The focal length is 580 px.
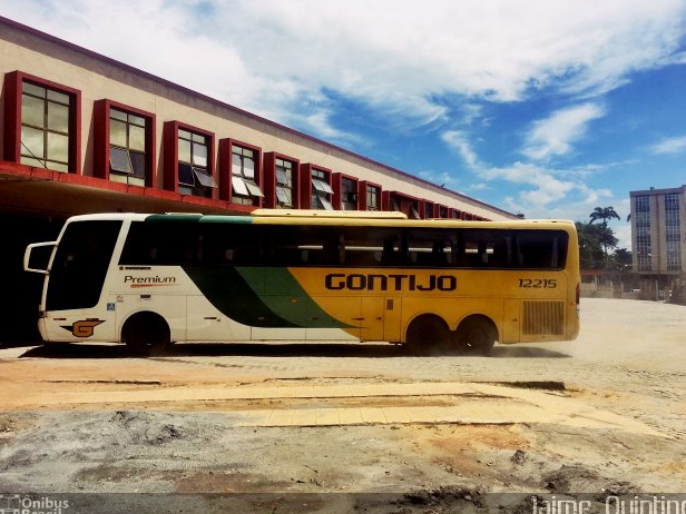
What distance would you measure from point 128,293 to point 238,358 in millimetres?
2936

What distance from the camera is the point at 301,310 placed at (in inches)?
533

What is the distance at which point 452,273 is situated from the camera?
13.9 meters

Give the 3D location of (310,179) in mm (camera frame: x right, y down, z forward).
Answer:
(-1743, -4109, 30699)

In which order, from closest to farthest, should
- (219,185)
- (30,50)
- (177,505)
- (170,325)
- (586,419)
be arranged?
(177,505) < (586,419) < (170,325) < (30,50) < (219,185)

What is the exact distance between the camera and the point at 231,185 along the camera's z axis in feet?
83.5

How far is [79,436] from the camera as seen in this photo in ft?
19.9

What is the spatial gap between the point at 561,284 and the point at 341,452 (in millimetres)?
9699

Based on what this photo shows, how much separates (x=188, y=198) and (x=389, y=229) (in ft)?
27.0

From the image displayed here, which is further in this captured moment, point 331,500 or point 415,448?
point 415,448

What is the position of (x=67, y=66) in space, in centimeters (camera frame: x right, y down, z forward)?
(-890, -617, 1868)

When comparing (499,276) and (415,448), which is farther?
(499,276)

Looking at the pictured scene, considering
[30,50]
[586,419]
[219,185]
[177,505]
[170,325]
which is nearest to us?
[177,505]

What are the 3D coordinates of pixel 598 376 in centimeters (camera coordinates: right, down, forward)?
(471, 221, 1068)

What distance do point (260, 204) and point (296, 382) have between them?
61.7 ft

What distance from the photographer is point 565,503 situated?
181 inches

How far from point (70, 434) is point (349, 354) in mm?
8450

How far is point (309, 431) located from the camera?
6.52 metres

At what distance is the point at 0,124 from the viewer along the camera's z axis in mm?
16684

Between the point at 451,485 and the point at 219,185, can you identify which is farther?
the point at 219,185

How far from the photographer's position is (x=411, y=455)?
18.7 ft

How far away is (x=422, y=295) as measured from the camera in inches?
542

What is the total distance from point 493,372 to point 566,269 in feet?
13.8
